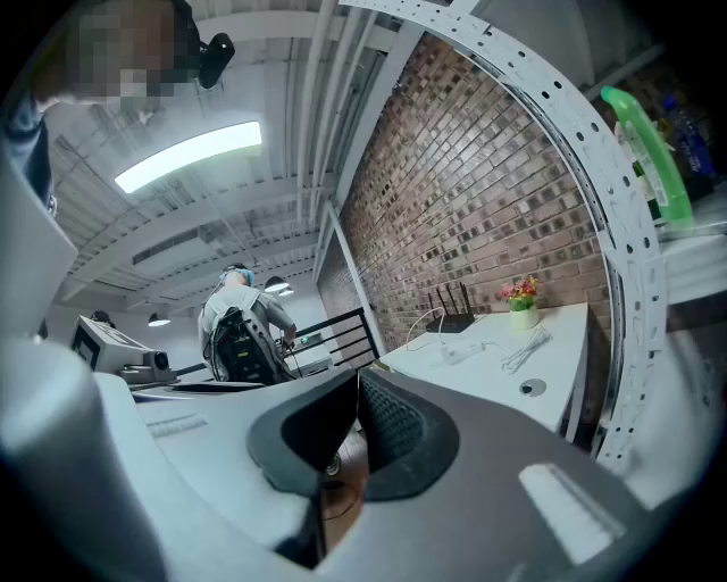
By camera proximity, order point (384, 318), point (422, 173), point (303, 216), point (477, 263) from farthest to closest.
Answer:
1. point (303, 216)
2. point (384, 318)
3. point (422, 173)
4. point (477, 263)

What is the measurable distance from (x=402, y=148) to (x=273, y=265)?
4.194 m

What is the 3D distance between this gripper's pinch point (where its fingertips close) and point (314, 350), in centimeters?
161.4

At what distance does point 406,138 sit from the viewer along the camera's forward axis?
88.7 cm

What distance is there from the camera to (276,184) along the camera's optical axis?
73.17 inches

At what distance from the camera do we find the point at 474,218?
743 millimetres

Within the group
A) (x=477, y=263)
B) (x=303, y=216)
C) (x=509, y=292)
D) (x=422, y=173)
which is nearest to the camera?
(x=509, y=292)

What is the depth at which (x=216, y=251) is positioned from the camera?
9.141ft

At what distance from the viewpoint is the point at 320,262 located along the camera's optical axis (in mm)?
4068

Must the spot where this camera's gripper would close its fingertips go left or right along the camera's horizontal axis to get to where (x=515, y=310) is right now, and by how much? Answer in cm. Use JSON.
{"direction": "right", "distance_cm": 58.4}

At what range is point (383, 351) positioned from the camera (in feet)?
6.903

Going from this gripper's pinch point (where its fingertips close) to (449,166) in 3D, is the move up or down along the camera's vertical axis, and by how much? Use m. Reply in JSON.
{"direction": "up", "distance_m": 0.692}

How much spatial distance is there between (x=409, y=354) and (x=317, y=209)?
258.2 cm

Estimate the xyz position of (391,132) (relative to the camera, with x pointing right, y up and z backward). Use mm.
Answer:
(199, 1099, -963)

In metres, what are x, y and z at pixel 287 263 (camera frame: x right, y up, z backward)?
(-2.052, 0.655, -4.420)

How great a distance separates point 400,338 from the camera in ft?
6.104

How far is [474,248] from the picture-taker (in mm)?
800

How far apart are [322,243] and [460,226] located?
3080mm

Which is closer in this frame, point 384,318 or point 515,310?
point 515,310

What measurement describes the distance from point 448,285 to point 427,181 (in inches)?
26.31

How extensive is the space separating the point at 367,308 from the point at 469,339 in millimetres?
1486

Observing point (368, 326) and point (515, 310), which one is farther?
point (368, 326)

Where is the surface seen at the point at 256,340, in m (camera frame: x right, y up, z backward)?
(-0.478, -0.238, -0.674)

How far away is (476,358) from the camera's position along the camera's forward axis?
0.498 metres

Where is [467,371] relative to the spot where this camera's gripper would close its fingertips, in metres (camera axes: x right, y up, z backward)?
(0.334, -0.211, -0.351)

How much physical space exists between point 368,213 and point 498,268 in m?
1.289

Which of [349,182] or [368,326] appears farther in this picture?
[368,326]
